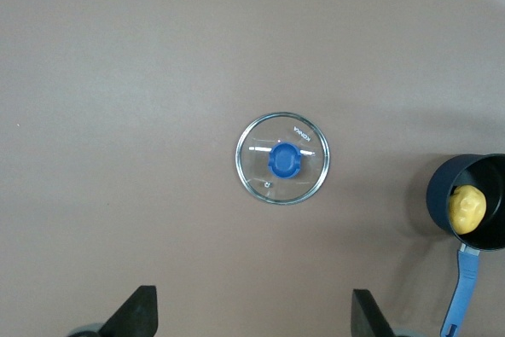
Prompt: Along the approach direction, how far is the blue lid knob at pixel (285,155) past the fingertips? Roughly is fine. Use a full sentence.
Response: The fingertips would draw level with the blue lid knob at pixel (285,155) after a forward move of 41 cm.

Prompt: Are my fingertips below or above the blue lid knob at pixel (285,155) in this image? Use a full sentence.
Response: The fingertips appear below the blue lid knob at pixel (285,155) in the image.

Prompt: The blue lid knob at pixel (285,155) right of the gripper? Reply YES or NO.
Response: YES.

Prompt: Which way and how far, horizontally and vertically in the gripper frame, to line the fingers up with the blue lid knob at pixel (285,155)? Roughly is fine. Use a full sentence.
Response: Aligning the claw with the blue lid knob at pixel (285,155) in the gripper's own frame takes 3 cm to the right and 7 cm up.

